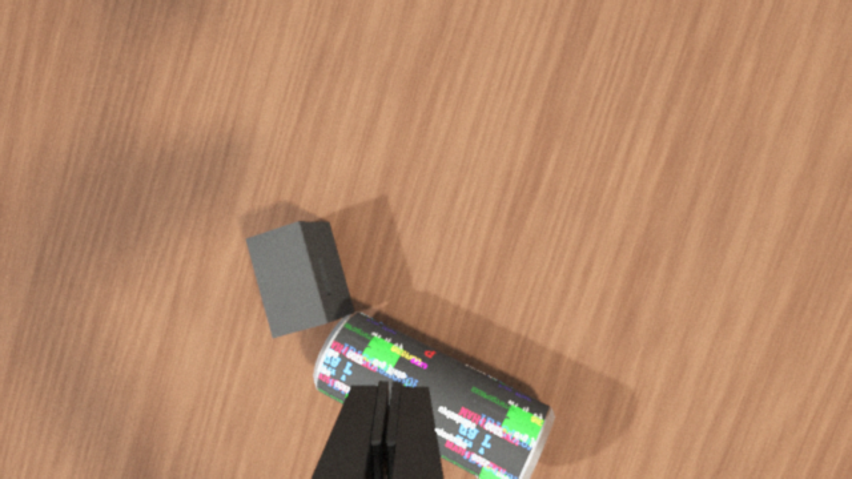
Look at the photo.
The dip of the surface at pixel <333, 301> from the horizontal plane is 90°.
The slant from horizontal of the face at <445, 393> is 34°.
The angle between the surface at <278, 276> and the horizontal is 0°.
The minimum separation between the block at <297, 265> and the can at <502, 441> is 0.2 inches.
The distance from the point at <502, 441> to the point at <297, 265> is 6.0 inches.
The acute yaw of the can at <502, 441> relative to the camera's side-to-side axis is 23°.
